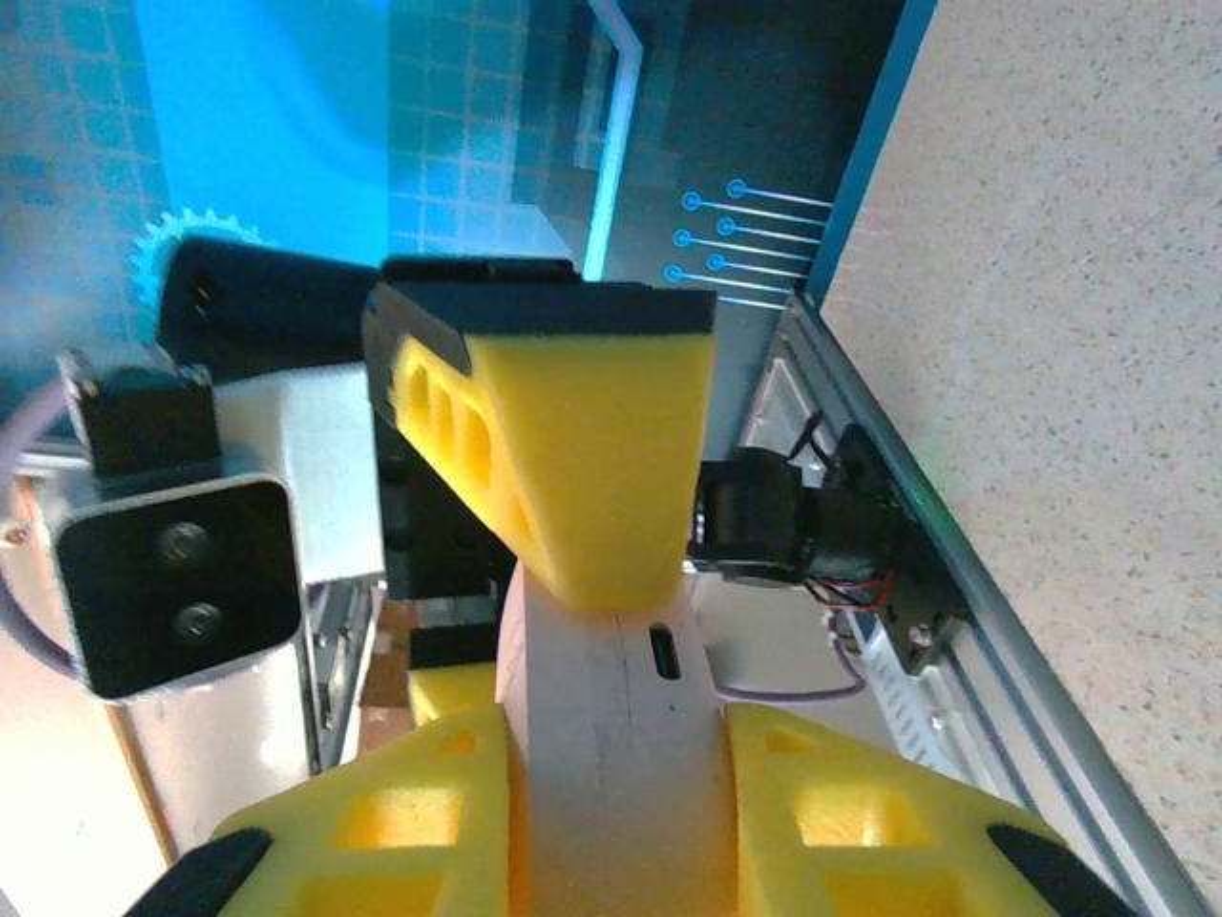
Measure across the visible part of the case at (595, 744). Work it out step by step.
Actual size ≈ 2.3 cm
Opposite edges: (516, 744), (722, 744)
Size in the image = 722 - 516 = 206 px
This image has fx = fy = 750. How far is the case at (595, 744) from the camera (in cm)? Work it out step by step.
Distance = focal length * actual size / size in the image = 750 * 2.3 / 206 = 8.4 cm
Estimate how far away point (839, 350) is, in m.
0.651
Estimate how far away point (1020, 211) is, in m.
0.433
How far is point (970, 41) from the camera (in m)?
0.497
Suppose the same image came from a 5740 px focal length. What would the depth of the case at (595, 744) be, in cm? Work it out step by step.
Distance = focal length * actual size / size in the image = 5740 * 2.3 / 206 = 64.1 cm
